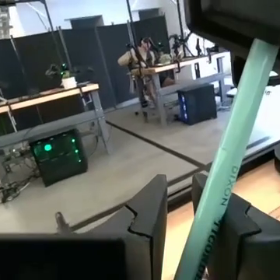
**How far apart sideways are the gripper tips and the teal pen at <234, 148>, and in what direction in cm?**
right 1.0cm

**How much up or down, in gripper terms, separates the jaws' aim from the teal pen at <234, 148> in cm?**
up 3.1cm

